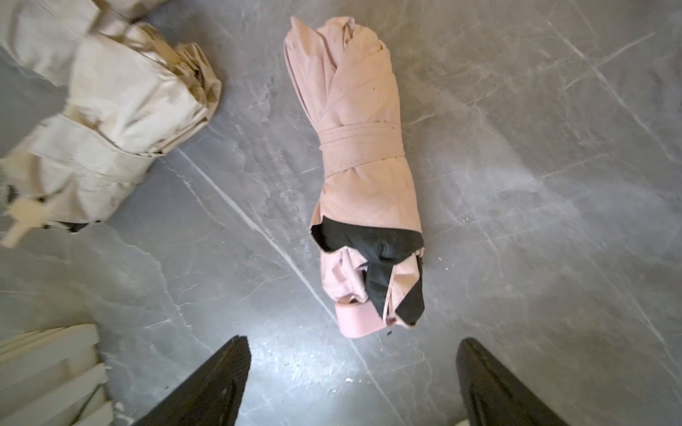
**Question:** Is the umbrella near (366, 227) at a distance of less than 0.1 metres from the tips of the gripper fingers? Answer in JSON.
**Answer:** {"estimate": true}

